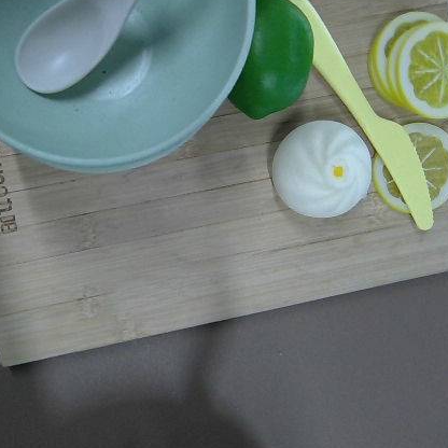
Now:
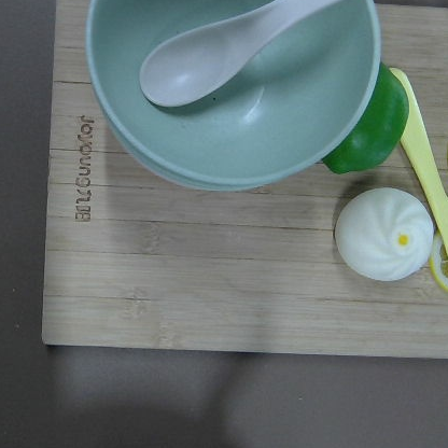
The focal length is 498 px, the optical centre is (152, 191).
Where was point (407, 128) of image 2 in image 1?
[318, 55]
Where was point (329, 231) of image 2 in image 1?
[266, 179]
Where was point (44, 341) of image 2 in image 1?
[3, 364]
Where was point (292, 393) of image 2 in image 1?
[270, 350]
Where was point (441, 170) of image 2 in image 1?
[365, 89]
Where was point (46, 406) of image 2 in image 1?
[25, 427]
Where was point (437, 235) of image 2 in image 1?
[376, 157]
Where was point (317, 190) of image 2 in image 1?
[244, 140]
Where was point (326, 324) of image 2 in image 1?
[286, 274]
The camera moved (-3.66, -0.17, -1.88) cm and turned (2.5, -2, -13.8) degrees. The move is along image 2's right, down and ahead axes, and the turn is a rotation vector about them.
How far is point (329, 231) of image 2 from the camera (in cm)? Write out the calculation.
Match in image 1: (266, 179)
Lens distortion: small
Without the rotation = (266, 179) rotated by (-2.5, 2, 13.8) degrees = (281, 230)
Shift in x = 281 - 329 = -48 px
Pixels from centre = 281 - 152 = 129 px
Depth = (focal length · move right - pixels from centre · move ahead) / shift = (498 · (-3.66) - 129 · (-1.88)) / (-48) = (-1822.68 - (-242.52)) / (-48) = -1580.16 / (-48) = 32.9 cm
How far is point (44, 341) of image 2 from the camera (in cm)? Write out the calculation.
Match in image 1: (3, 364)
Lens distortion: small
Without the rotation = (3, 364) rotated by (-2.5, 2, 13.8) degrees = (-20, 348)
Shift in x = -20 - 44 = -64 px
Pixels from centre = -20 - 152 = -172 px
Depth = (focal length · move right - pixels from centre · move ahead) / shift = (498 · (-3.66) - (-172) · (-1.88)) / (-64) = (-1822.68 - 323.36) / (-64) = -2146.04 / (-64) = 33.5 cm
